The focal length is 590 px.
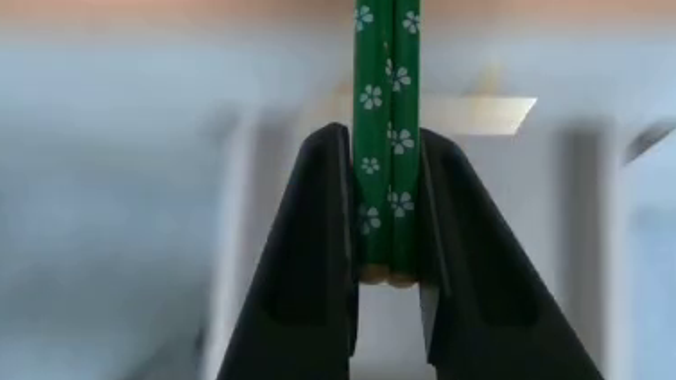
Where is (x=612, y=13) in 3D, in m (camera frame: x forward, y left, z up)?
(0.263, -0.125, 0.081)

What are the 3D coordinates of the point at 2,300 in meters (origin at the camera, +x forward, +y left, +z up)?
(1.156, 0.658, -0.216)

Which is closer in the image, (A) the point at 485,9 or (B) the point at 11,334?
(A) the point at 485,9

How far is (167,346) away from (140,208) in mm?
259

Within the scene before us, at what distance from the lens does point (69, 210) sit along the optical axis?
44.90 inches

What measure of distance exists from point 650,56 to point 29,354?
1167mm

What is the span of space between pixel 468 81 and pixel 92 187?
2.958ft

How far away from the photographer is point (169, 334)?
3.529 ft

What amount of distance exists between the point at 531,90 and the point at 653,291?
2.076 feet

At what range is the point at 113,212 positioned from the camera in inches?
44.11

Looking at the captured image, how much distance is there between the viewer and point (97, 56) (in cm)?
40.5

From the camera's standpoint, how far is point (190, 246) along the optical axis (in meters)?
1.082

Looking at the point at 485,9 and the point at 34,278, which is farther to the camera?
the point at 34,278

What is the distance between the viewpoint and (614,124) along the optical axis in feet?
1.679

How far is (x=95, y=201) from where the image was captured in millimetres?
1130

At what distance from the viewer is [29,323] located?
113.7 cm

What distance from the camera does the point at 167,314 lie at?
108.1 cm

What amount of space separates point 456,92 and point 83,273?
3.001ft

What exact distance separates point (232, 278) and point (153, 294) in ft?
2.062

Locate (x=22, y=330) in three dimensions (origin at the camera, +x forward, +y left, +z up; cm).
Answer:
(113.9, 60.9, -27.1)
